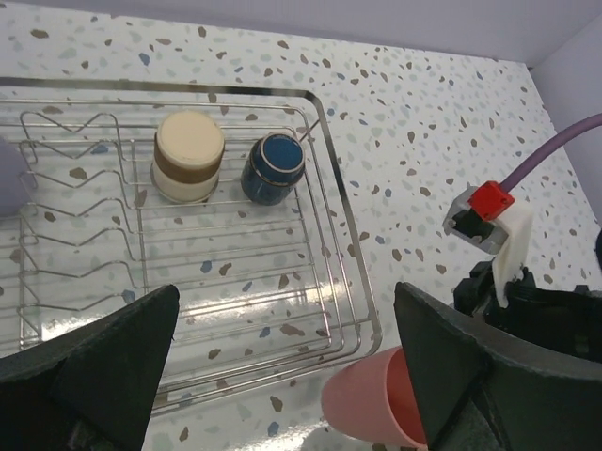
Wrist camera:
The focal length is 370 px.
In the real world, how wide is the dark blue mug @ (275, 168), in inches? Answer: 2.4 inches
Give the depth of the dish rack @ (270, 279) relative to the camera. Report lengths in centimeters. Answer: 45.5 centimeters
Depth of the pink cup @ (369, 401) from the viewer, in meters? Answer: 0.288 meters
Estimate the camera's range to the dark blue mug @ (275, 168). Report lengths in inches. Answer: 15.3 inches
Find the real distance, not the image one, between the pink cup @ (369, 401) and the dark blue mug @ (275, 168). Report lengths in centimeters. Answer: 23.8 centimeters
